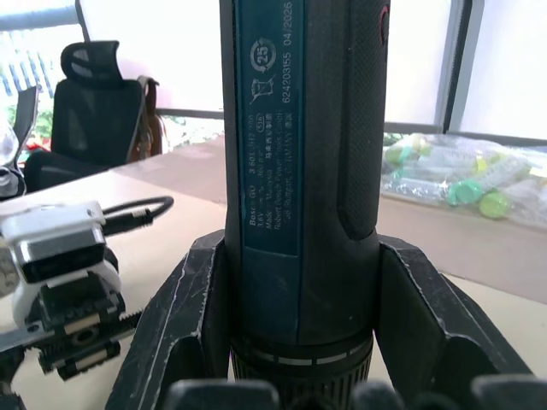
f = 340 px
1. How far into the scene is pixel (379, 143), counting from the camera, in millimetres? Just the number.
69
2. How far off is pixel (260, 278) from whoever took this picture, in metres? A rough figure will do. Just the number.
0.07
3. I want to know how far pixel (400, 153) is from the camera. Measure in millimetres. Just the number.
552
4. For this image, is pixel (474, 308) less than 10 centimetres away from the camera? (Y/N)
Y
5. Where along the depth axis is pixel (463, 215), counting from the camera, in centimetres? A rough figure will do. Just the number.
45
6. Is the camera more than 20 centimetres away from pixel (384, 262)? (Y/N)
N
